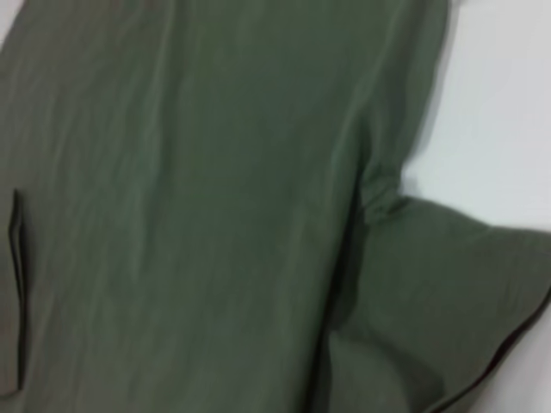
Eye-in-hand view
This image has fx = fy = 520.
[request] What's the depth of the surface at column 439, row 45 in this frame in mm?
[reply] Somewhere near 296 mm.
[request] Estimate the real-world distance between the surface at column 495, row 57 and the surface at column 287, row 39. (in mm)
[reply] I'd say 147 mm.
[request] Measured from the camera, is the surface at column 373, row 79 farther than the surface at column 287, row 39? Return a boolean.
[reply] false
